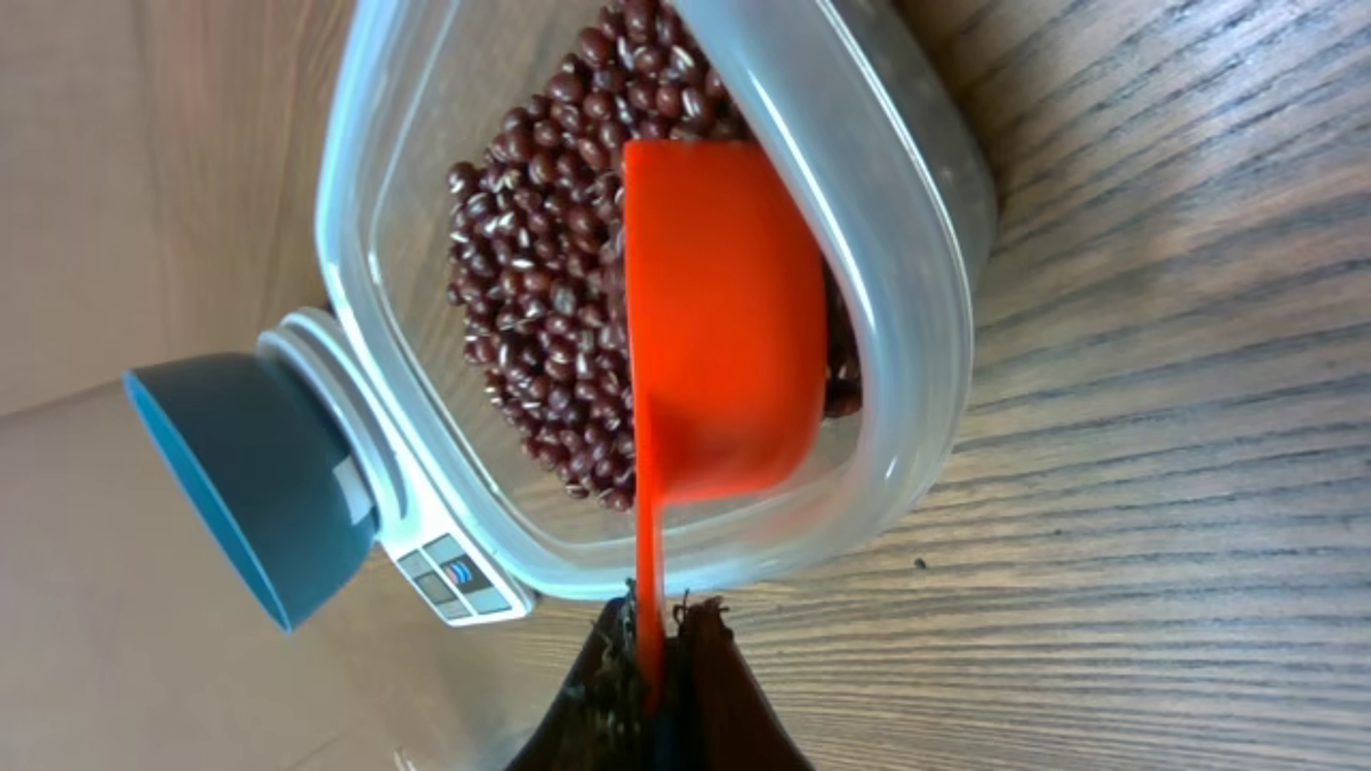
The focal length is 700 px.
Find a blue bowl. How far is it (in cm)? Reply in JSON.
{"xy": [249, 442], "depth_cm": 33.0}
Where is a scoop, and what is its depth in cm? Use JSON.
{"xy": [744, 311], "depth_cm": 10.4}
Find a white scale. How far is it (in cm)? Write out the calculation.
Pixel: (463, 585)
Endpoints: (281, 326), (494, 621)
Apparent size = √((494 − 281)² + (621 − 326)²) = 364 px
Actual size ≈ 20.8 cm
Distance = focal length × actual size ÷ apparent size = 700 × 20.8 ÷ 364 = 40.0 cm
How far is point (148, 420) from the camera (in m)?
0.406
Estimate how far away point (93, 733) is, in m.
0.874
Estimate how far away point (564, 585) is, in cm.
16.5
